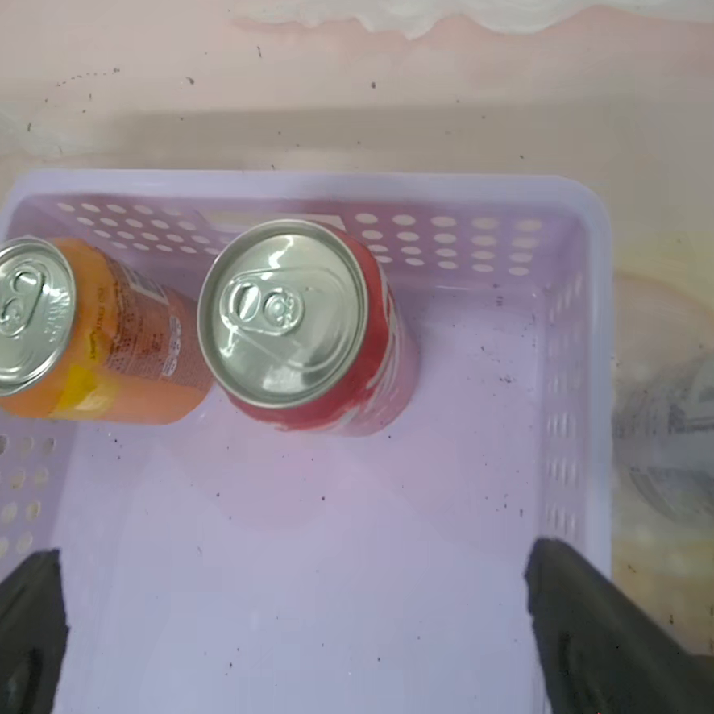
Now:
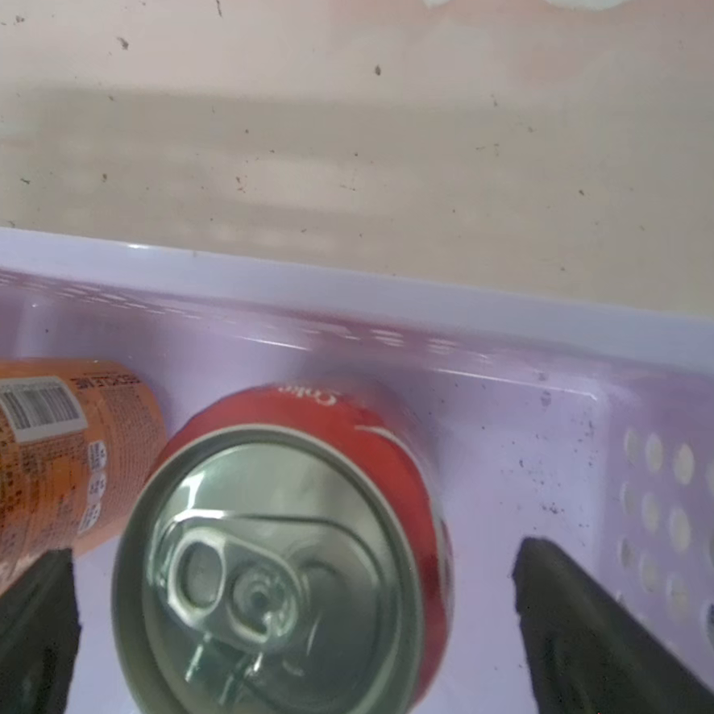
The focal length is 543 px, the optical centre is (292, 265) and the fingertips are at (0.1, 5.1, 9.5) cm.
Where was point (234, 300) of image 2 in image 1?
[267, 200]
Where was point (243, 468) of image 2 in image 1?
[271, 248]
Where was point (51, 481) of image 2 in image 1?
[149, 321]
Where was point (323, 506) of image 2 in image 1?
[316, 260]
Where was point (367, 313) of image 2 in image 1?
[349, 195]
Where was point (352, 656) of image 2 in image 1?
[329, 337]
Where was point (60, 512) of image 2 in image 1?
[153, 346]
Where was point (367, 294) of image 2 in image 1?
[349, 184]
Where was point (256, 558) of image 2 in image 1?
[277, 289]
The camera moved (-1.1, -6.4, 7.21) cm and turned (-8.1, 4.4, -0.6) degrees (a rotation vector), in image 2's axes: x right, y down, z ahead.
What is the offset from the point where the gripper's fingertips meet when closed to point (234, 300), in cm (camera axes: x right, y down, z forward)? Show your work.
In image 1: (267, 200)
Lens distortion: small
With the camera's turn undone = (267, 200) rotated by (8.1, -4.4, 0.6) degrees = (225, 119)
Disparity in y = 119 - 300 = -181 px
Pixels from centre = 119 - 265 = -146 px
Depth = (focal length × move down - pixels from centre × move ahead) / disparity = (543 × (-6.4) - (-146) × 7.21) / (-181) = (-3475.2 - (-1052.66)) / (-181) = -2422.54 / (-181) = 13.4 cm
Right of the camera = (x - centre x) × depth / focal length = (234 - 292) × 13.4 / 543 = -1.4 cm
Down from the camera = (y - centre y) × depth / focal length = (300 - 265) × 13.4 / 543 = 0.9 cm
From the fingertips = (right, down, depth) - fingertips = (-1.4, 0.9, 13.4) - (0.1, 5.1, 9.5) = (-1.5, -4.2, 3.9) cm
Would closing now pinch that exact spot? no
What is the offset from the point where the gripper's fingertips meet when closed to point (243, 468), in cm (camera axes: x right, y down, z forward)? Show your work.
In image 1: (271, 248)
Lens distortion: small
With the camera's turn undone = (271, 248) rotated by (8.1, -4.4, 0.6) degrees = (229, 169)
Disparity in y = 169 - 468 = -299 px
Pixels from centre = 169 - 265 = -96 px
Depth = (focal length × move down - pixels from centre × move ahead) / disparity = (543 × (-6.4) - (-96) × 7.21) / (-299) = (-3475.2 - (-692.16)) / (-299) = -2783.04 / (-299) = 9.3 cm
Right of the camera ≈ -0.8 cm
Down from the camera ≈ 3.3 cm
From the fingertips = (right, down, depth) - fingertips = (-0.8, 3.3, 9.3) - (0.1, 5.1, 9.5) = (-0.9, -1.8, -0.2) cm
Would closing now pinch that exact spot? maybe
